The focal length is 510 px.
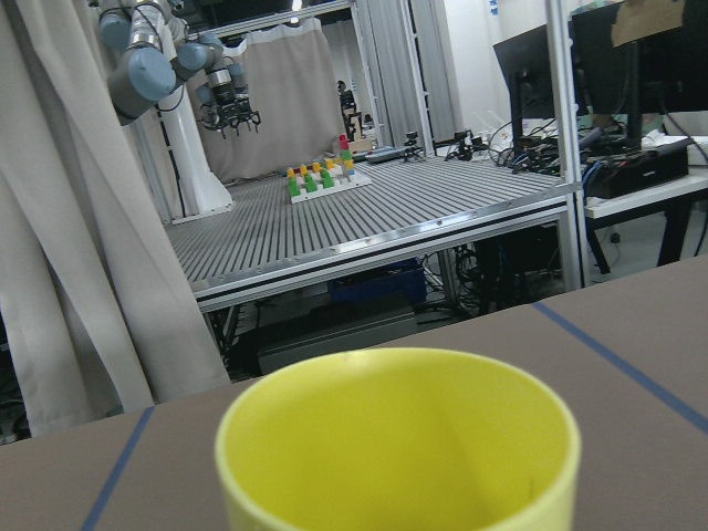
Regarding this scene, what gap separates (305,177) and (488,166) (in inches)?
25.97

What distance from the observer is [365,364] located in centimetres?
14.7

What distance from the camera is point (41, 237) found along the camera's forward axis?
908mm

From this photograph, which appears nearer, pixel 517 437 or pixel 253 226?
pixel 517 437

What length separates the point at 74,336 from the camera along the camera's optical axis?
1.008 metres

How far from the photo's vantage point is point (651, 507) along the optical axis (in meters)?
0.264

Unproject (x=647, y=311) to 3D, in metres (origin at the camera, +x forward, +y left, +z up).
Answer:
(0.455, -0.259, -0.038)

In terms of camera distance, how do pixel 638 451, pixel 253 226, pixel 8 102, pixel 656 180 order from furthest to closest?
pixel 253 226
pixel 656 180
pixel 8 102
pixel 638 451

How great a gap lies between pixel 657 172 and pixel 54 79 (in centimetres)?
128.2

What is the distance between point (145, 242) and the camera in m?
0.958

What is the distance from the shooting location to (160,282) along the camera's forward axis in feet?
3.230

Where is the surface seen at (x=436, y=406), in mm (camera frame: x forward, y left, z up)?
(143, -23, -38)

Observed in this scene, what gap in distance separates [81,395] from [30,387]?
9.1cm

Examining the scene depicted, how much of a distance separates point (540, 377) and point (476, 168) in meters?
1.320

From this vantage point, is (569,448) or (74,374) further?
(74,374)

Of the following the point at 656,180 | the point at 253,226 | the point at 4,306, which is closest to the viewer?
the point at 4,306

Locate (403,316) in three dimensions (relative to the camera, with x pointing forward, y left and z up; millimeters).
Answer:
(1388, -131, -131)

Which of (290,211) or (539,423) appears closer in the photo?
(539,423)

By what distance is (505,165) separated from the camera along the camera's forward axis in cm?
152.4

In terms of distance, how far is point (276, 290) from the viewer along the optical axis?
42.78 inches

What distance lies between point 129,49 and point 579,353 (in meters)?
1.142

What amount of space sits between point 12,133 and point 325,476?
97.3 centimetres

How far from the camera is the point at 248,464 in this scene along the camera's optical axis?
4.60 inches
